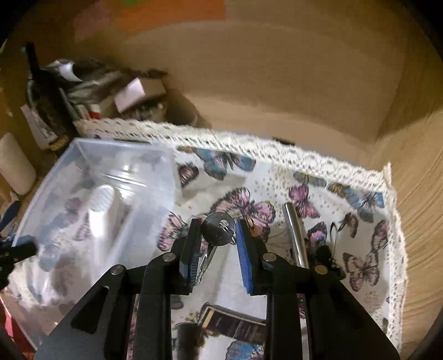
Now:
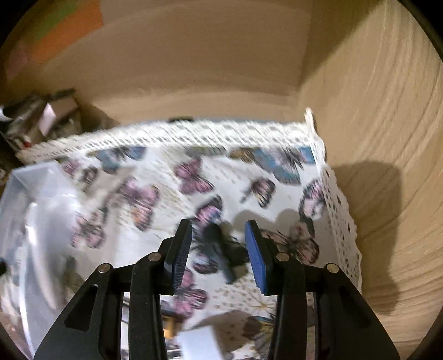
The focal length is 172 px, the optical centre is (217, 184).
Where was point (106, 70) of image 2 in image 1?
[214, 66]
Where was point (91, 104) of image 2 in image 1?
[183, 95]
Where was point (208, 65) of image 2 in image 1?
[317, 99]
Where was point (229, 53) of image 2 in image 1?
[337, 94]
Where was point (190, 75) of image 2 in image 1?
[299, 102]
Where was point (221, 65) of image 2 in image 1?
[327, 103]
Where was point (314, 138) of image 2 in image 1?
[388, 187]
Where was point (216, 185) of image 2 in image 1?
[321, 212]
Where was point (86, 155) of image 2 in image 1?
[178, 149]
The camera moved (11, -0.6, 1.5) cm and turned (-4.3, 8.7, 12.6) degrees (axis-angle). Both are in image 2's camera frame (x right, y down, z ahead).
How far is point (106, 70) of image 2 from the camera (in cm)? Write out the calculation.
Match in image 1: (214, 66)
Lens distortion: too large to triangulate
Estimated depth ≈ 20.2 cm
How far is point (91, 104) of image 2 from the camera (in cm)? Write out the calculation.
Match in image 1: (183, 95)
Lens distortion: too large to triangulate
Estimated depth ≈ 25.2 cm
